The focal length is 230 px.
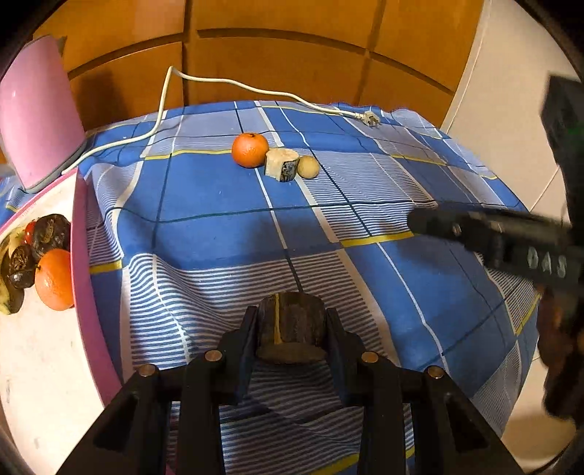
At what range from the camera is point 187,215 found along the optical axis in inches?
6.35

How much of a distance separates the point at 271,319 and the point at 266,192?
13.3 cm

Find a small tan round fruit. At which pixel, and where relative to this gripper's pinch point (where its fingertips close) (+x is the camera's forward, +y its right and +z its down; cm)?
(308, 166), offset (7.6, 1.8, -12.0)

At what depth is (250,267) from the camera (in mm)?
143

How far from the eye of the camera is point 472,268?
177mm

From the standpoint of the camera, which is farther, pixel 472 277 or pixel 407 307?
pixel 472 277

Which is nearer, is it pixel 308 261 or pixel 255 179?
pixel 308 261

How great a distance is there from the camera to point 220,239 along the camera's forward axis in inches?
6.00

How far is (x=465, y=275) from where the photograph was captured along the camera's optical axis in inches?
6.66

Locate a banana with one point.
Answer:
(9,292)

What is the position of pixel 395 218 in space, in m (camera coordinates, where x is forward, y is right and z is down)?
(0.202, 0.104, -0.036)

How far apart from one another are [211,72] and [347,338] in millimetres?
467

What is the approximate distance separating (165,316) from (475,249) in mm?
169

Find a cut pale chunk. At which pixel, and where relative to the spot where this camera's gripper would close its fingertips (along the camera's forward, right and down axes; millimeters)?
(281,164), offset (64, -8, -117)

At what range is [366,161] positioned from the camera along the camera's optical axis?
0.875 ft

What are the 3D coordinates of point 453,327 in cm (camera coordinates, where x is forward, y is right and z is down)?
(13.2, 12.5, 5.6)

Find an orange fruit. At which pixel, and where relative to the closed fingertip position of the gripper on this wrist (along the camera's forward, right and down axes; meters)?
[250, 150], offset (0.066, -0.038, -0.135)

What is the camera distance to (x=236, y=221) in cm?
16.7

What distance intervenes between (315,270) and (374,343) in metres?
0.062

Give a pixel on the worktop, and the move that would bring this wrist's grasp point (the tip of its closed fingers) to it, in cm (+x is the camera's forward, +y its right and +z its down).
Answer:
(219, 205), offset (4.4, -5.8, -7.5)

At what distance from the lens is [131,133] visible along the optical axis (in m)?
0.240

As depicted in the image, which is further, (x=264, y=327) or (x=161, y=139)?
(x=161, y=139)
